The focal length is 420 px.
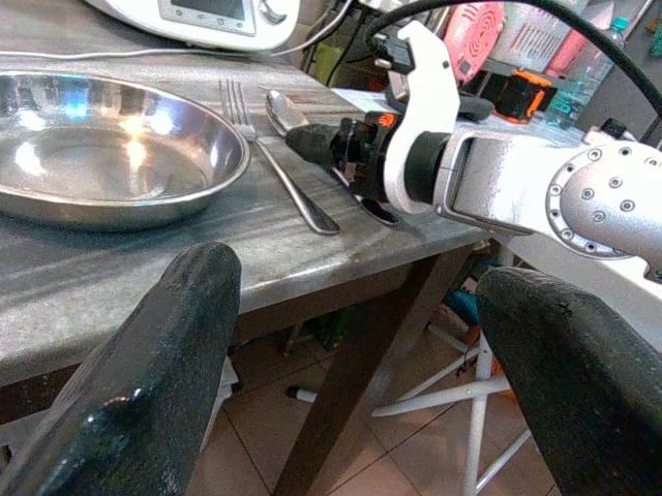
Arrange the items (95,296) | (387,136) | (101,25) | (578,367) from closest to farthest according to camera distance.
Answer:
(578,367) → (95,296) → (387,136) → (101,25)

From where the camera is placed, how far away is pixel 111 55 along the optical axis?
0.41m

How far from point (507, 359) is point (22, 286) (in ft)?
0.59

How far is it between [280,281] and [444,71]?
0.548 feet

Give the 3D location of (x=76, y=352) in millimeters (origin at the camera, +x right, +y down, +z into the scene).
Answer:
(-100, 41, 161)

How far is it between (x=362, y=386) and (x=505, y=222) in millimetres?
349

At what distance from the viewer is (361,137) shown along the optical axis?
11.21 inches

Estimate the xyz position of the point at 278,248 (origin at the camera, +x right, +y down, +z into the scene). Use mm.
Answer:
(-32, 1, 240)

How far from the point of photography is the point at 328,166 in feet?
1.05

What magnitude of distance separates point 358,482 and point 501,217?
32.72 inches

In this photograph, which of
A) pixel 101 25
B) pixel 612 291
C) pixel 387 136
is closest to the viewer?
pixel 387 136

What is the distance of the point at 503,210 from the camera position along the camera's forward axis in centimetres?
22.0

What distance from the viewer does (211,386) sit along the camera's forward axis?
8.3 cm

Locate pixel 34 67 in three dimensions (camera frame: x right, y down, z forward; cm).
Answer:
(-24.0, -14.3, 33.2)

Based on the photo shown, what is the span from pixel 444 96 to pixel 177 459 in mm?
255

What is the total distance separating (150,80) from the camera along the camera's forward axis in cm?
39.5

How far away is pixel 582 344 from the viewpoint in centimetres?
6.7

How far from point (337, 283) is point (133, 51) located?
0.38m

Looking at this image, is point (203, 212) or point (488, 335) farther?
point (203, 212)

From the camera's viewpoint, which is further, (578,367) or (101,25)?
(101,25)

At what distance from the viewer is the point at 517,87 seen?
76.7 centimetres

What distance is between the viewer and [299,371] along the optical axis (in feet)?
3.44

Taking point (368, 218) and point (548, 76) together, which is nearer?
point (368, 218)
